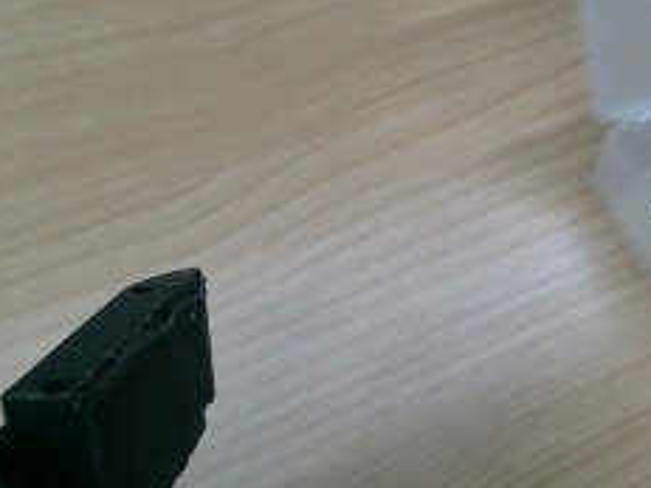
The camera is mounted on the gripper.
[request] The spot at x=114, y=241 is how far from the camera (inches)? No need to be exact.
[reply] 6 inches.
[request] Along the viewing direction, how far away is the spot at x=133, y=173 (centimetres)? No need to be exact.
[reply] 17 centimetres.
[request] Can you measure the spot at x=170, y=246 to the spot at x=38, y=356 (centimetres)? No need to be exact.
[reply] 4 centimetres.
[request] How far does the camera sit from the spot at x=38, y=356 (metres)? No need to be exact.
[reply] 0.15 metres.
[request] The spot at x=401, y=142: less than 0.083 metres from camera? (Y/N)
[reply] N.
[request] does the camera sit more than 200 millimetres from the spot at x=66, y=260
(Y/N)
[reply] N.
